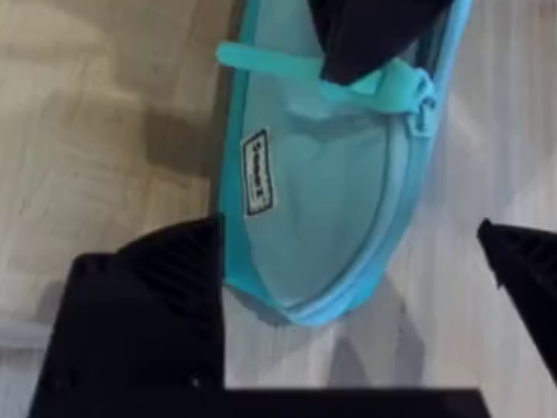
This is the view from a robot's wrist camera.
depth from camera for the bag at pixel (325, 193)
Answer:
7.9 inches
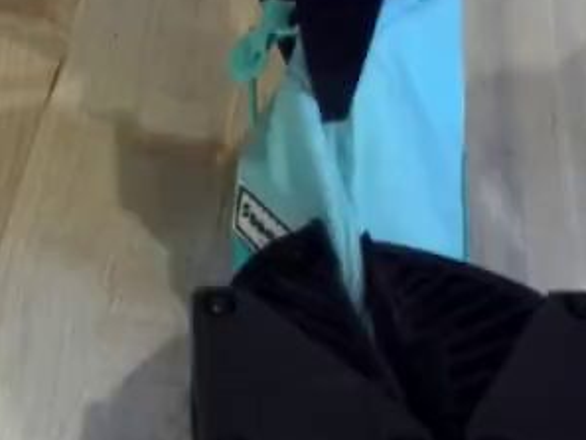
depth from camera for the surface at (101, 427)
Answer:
10.8 inches
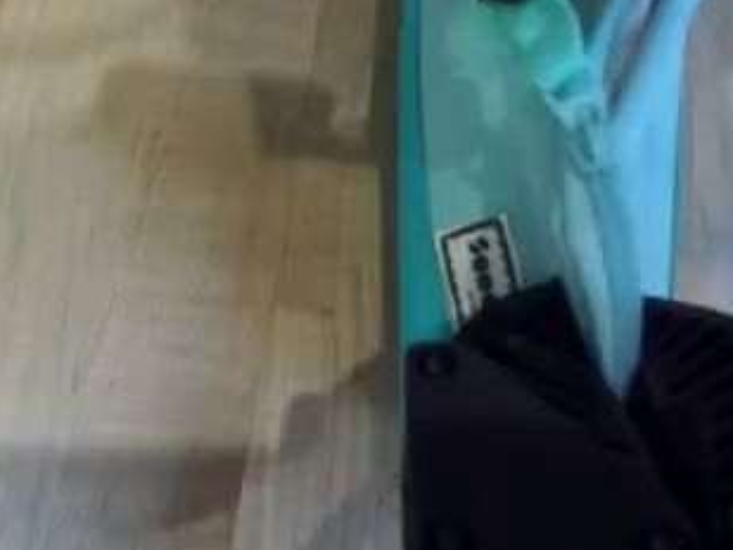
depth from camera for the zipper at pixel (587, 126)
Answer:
7.2 inches
